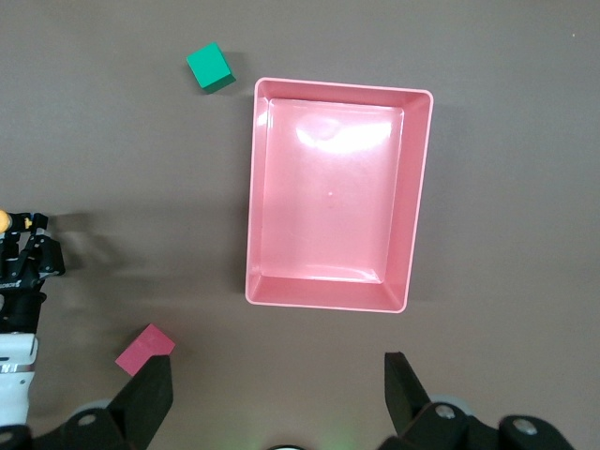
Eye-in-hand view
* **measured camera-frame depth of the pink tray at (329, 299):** 0.570m
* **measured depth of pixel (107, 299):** 0.645m
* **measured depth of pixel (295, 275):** 0.637m
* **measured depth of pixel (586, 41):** 0.562m
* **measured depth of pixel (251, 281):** 0.559m
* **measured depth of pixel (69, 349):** 0.664m
